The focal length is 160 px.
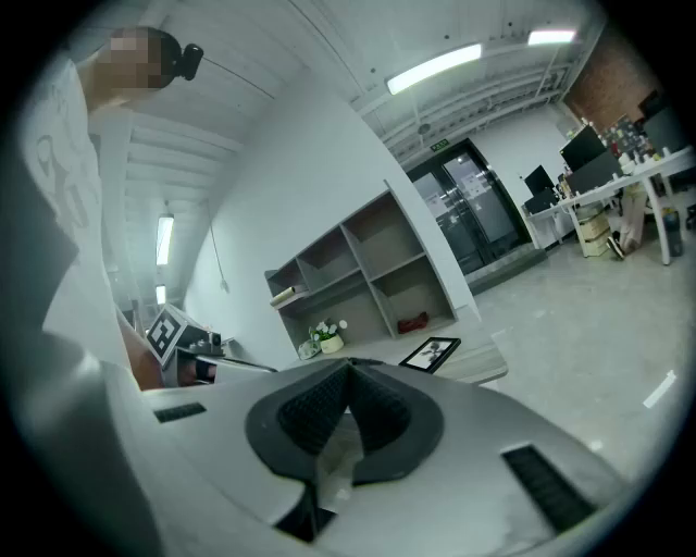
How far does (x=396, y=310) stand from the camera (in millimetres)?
754

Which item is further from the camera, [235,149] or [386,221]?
[235,149]

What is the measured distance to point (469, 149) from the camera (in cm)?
245.4

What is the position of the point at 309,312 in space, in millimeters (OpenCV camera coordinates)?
(-249, 244, 1010)

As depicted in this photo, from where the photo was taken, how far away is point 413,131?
6.181ft

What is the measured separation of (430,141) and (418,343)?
11.440 ft

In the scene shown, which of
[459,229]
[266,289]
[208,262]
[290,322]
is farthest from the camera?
[459,229]

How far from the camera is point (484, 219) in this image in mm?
2585

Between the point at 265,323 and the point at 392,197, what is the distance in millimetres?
1313

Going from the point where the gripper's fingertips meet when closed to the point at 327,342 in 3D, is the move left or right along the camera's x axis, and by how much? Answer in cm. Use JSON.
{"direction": "left", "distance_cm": 10.4}

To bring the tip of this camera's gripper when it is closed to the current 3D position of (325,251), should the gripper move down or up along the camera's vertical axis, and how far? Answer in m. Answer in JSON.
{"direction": "up", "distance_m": 0.175}

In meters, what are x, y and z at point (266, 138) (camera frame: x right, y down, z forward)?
(-0.703, -1.173, 1.082)

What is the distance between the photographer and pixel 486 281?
8.137ft

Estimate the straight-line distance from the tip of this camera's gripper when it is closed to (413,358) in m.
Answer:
0.417

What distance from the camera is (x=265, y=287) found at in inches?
47.39

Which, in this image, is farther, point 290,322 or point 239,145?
point 239,145

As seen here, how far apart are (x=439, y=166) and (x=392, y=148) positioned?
1317mm

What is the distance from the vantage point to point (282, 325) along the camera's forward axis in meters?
1.162

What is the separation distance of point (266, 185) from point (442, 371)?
1.477 m

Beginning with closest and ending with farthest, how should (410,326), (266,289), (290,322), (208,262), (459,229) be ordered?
(410,326)
(290,322)
(266,289)
(208,262)
(459,229)

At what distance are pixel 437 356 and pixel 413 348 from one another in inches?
5.17

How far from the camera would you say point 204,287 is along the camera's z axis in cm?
198.2

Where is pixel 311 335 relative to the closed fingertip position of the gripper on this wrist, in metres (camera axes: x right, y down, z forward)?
(-0.201, 0.292, 0.771)

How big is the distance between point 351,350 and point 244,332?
135.6 cm

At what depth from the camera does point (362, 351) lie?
0.684 metres

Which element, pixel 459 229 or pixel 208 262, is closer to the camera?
pixel 208 262

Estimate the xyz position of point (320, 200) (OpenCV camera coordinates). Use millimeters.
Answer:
(-162, -425, 886)
